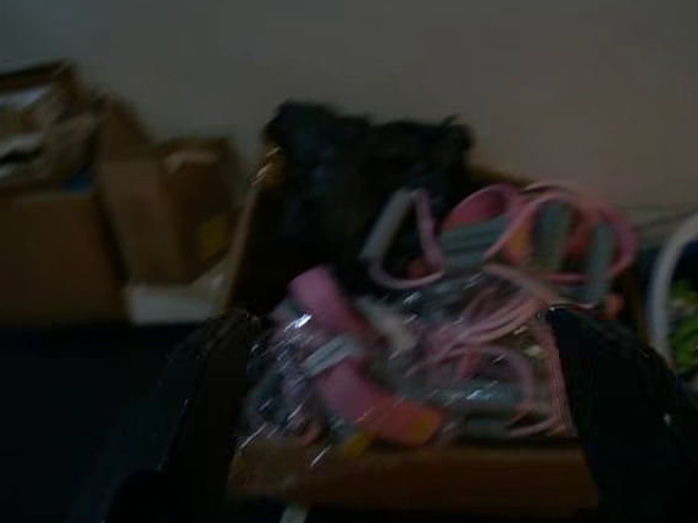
- How far off is the surface at (563, 295) from whoever took this picture?
- 57 centimetres
- How far off is the surface at (376, 343) from whoever took this picture?
- 58 centimetres
- How far off is the surface at (87, 78) from whoever took this picture?
- 91 centimetres
